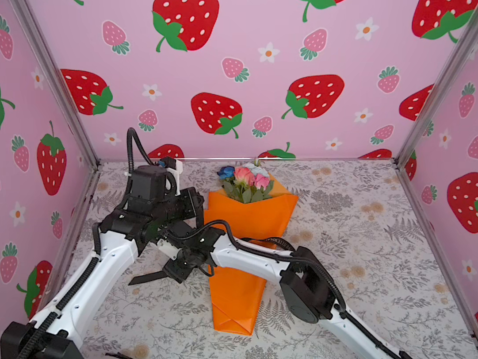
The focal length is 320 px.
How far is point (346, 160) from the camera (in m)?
1.257
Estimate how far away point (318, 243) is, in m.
1.017
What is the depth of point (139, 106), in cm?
110.5
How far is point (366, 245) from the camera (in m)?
1.012
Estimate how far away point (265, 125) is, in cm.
116.3
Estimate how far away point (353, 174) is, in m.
1.209
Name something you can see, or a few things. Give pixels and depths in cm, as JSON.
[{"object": "blue fake rose", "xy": [226, 172], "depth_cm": 113.9}, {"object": "black ribbon strap", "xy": [163, 275], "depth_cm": 94.7}]
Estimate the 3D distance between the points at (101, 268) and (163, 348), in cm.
43.2
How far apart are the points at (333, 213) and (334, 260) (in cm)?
17.9
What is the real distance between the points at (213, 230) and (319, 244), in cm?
42.6
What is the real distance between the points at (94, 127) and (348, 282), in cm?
98.0
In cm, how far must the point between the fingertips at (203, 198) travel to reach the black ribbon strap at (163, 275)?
29.6
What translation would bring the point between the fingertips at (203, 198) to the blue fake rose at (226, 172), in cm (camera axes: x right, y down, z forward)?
5.2, -8.6, 33.1
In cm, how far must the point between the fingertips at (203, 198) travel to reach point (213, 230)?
10.0
